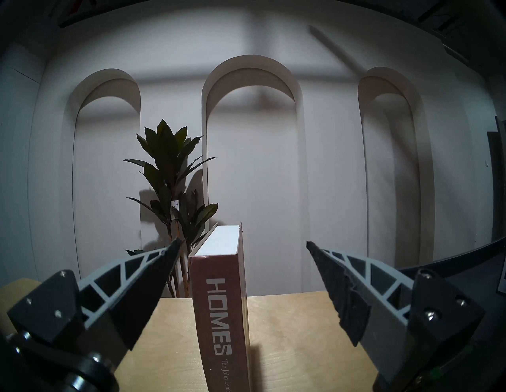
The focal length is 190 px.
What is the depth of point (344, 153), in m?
1.476
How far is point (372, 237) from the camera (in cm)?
167.8
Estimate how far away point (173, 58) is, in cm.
141.9
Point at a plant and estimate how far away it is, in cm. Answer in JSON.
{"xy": [169, 149], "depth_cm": 113.5}
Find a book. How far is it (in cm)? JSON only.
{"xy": [216, 260], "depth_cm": 14.8}
